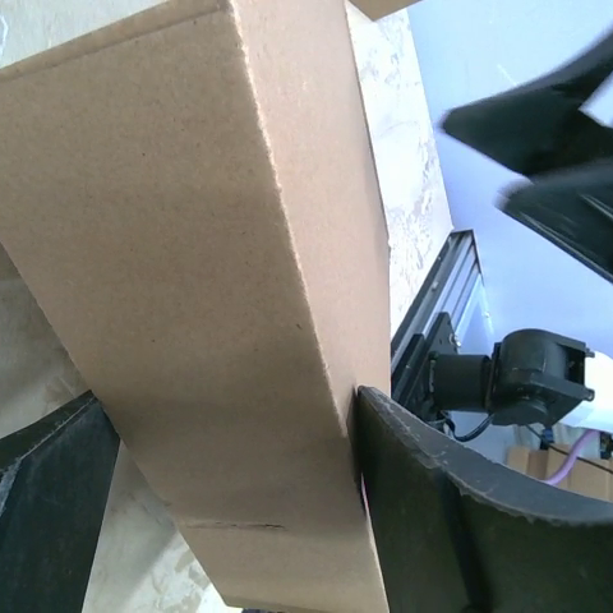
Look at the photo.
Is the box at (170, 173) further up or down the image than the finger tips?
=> The box at (170, 173) is further up in the image.
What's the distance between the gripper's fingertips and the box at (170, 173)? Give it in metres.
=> The gap is 0.076 m.
